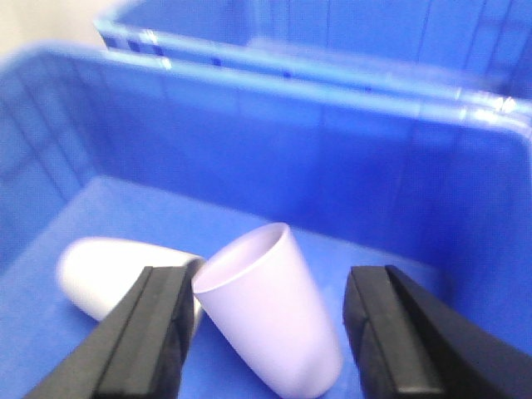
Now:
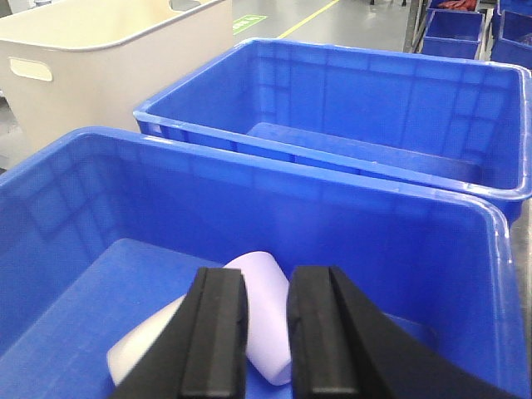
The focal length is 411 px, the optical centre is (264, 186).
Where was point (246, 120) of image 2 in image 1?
[239, 36]
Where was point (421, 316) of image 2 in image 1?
[436, 257]
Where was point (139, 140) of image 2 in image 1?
[100, 58]
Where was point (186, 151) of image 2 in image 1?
[157, 71]
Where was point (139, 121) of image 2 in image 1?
[102, 33]
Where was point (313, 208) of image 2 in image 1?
[313, 138]
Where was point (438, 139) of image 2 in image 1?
[462, 51]
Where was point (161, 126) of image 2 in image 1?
[129, 41]
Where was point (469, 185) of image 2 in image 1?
[508, 101]
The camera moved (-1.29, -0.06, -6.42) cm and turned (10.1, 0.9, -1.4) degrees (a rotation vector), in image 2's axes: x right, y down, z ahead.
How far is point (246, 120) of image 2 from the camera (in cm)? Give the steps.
In image 1: (239, 36)
Lens distortion: small
With the camera's turn undone = (239, 36) rotated by (-10.1, -0.9, 1.4) degrees = (236, 113)
Shift in x = 236 - 246 = -10 px
Pixels from centre = 236 - 264 = -28 px
Depth = (focal length · move right - pixels from centre · move ahead) / shift = (411 · (-1.29) - (-28) · (-6.42)) / (-10) = (-530.19 - 179.76) / (-10) = -709.95 / (-10) = 71.0 cm
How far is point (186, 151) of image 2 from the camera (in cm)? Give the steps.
In image 1: (157, 71)
Lens distortion: small
With the camera's turn undone = (157, 71) rotated by (-10.1, -0.9, 1.4) degrees = (156, 143)
Shift in x = 156 - 186 = -30 px
Pixels from centre = 156 - 264 = -108 px
Depth = (focal length · move right - pixels from centre · move ahead) / shift = (411 · (-1.29) - (-108) · (-6.42)) / (-30) = (-530.19 - 693.36) / (-30) = -1223.55 / (-30) = 40.8 cm
